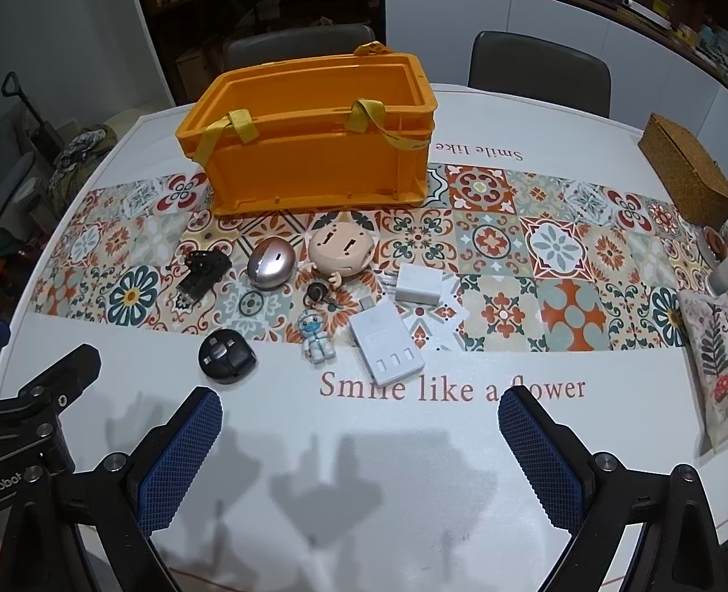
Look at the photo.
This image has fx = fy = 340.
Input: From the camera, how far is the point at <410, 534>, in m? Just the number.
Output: 0.242
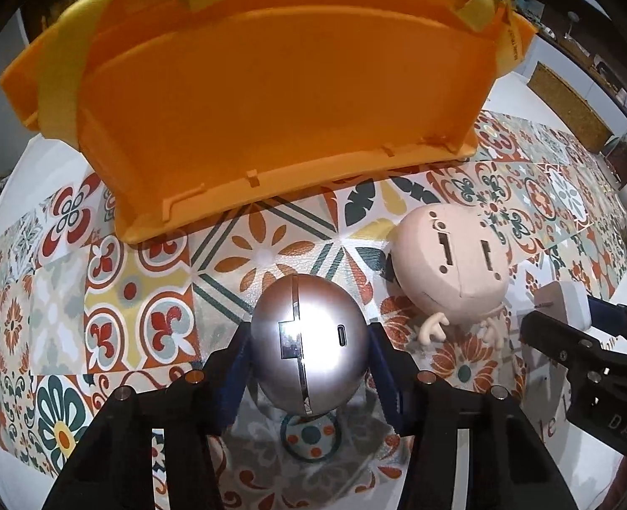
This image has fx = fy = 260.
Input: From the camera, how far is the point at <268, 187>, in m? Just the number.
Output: 0.148
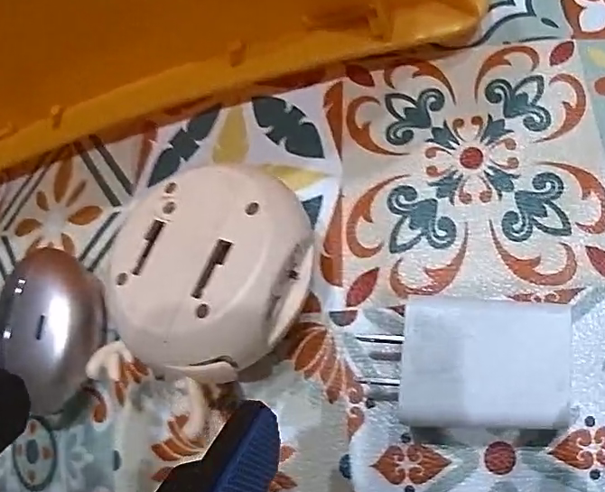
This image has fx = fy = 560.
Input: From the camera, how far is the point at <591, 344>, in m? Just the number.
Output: 0.150
